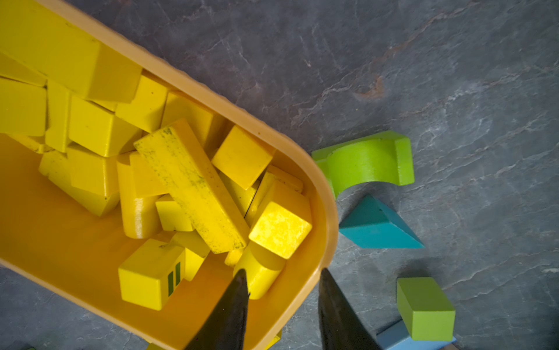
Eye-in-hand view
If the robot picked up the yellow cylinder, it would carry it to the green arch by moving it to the right in the frame.
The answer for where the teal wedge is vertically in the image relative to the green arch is down.
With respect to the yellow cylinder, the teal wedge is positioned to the right in the frame.
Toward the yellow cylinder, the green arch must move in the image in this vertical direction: down.
